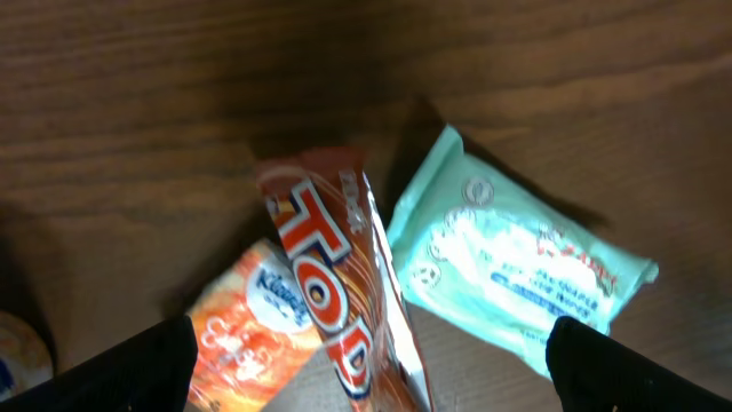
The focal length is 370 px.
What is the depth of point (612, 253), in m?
0.175
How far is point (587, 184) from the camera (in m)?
0.206
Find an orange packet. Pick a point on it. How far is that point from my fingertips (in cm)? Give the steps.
Where the fingertips would meet: pixel (365, 337), depth ≈ 9.5 cm
Orange packet: pixel (257, 339), depth ≈ 15.6 cm
Forward = object depth - fingertip depth = 15.6 - 9.5 = 6.1 cm
Right of the fingertips ≈ -4.6 cm
Down from the fingertips ≈ 2.2 cm
Straight-line distance = sqrt(forward^2 + right^2 + down^2) = sqrt(6.1^2 + (-4.6)^2 + 2.2^2) = 8.0 cm
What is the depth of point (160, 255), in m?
0.178
